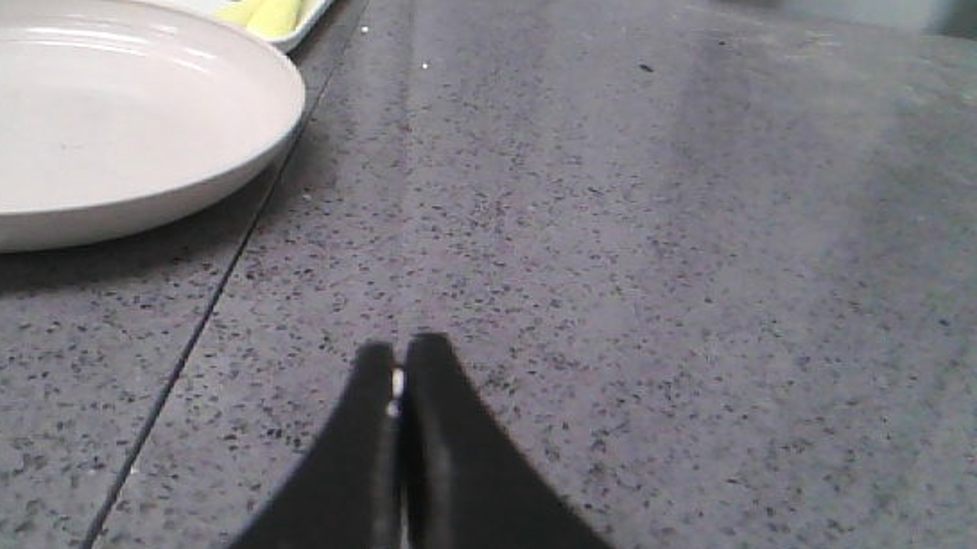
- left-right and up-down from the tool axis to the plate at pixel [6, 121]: 15.1 centimetres left, 3.2 centimetres down
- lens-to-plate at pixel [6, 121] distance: 33.7 centimetres
